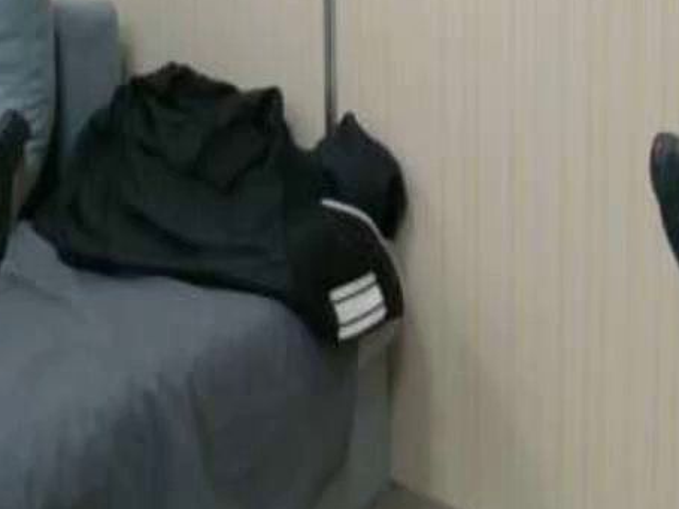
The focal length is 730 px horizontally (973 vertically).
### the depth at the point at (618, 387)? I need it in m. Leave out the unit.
0.858

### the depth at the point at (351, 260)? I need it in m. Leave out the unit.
0.895

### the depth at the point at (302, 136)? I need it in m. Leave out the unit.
1.078

